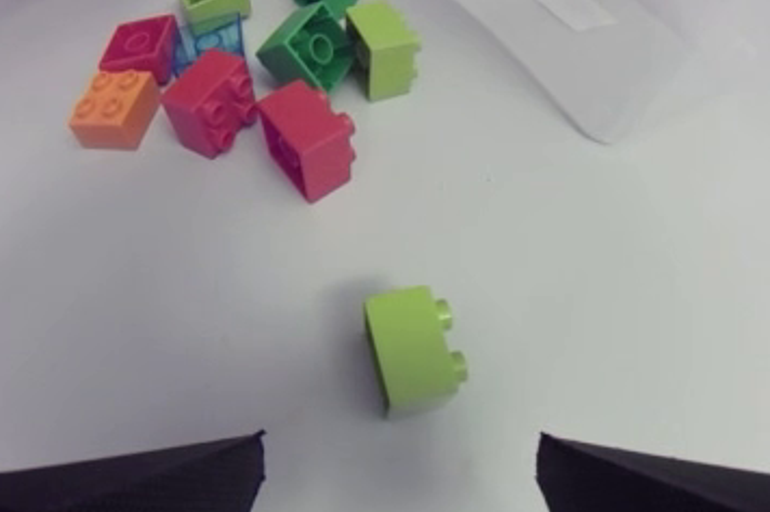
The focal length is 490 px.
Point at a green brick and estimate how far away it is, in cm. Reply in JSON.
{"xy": [422, 370], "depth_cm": 13.0}
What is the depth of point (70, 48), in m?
0.204
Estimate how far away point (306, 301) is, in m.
0.167
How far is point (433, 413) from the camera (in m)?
0.159
